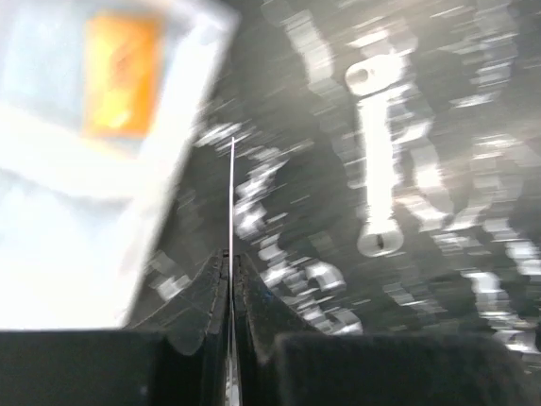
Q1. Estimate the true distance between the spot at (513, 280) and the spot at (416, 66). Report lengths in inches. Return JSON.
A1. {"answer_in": 6.7}

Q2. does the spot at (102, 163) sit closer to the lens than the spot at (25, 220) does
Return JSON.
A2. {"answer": true}

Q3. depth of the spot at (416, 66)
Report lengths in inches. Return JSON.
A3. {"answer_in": 11.3}

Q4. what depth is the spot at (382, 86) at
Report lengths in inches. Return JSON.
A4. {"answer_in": 11.3}

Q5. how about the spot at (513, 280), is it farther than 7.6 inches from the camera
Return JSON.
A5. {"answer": true}

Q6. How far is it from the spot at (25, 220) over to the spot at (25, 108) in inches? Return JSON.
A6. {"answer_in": 3.7}

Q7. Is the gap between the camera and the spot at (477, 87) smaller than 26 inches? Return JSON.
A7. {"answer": true}

